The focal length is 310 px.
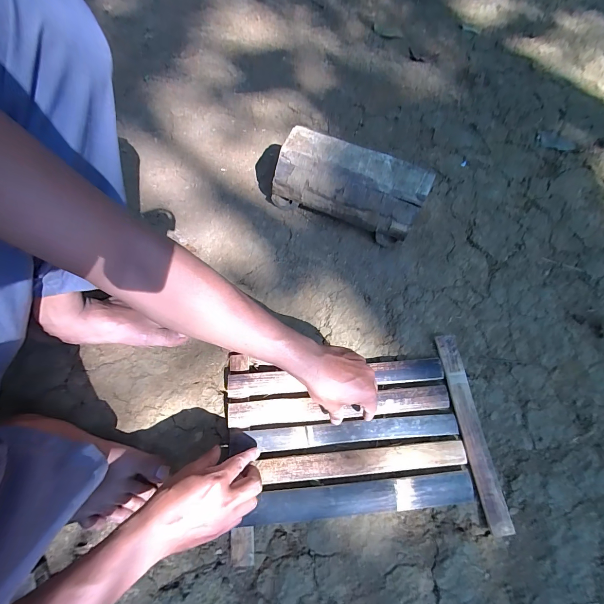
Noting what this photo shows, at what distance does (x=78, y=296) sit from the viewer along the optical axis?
0.46m

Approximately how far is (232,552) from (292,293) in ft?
1.31

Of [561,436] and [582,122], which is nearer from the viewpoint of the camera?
[561,436]

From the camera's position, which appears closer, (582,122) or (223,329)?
(223,329)

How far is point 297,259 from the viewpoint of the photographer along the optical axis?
613mm

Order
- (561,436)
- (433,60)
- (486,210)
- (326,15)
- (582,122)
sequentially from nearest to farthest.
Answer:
1. (561,436)
2. (486,210)
3. (582,122)
4. (433,60)
5. (326,15)

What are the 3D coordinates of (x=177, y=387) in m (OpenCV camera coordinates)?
(-0.208, 0.142, 0.509)

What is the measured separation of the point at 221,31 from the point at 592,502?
1427mm

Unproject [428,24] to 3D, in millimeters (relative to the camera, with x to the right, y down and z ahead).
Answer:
(386, -846, 932)

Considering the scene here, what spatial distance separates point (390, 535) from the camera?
43.5 cm

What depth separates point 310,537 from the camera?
0.43 m

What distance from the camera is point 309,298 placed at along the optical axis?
57.8 cm

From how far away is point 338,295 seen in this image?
0.59 meters

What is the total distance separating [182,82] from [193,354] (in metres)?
0.78

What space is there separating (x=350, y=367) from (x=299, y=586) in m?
0.31

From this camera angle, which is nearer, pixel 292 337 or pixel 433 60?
pixel 292 337

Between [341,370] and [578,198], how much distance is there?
0.74 m

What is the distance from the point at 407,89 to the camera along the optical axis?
826 mm

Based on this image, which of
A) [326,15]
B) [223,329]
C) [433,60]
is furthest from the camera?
[326,15]

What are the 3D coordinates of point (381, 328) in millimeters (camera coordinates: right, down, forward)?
(146, 48, 559)

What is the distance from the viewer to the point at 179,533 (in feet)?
1.10

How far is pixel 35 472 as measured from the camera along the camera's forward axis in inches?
12.38

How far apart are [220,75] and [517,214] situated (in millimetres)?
861
